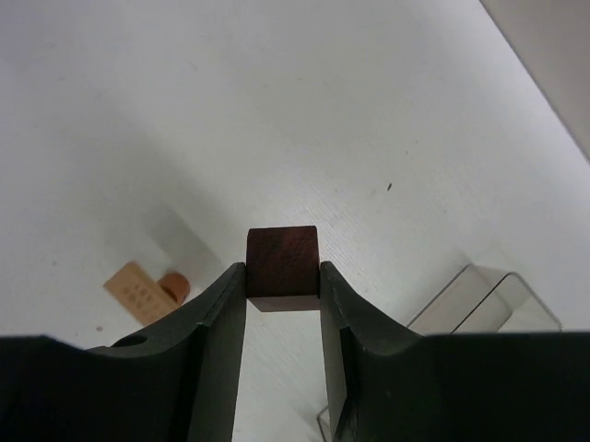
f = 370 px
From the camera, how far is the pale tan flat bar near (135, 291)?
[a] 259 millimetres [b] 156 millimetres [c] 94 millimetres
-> a
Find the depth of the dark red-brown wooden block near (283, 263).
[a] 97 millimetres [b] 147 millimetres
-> b
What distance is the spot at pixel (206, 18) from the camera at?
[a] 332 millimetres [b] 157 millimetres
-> a
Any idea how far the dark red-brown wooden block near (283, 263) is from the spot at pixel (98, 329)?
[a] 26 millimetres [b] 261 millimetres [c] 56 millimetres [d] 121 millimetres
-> b
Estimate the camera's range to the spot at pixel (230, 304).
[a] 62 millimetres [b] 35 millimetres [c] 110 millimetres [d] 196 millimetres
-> c
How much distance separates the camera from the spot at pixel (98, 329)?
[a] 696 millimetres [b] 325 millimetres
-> b
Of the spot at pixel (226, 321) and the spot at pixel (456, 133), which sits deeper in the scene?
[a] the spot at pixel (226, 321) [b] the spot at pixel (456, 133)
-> b
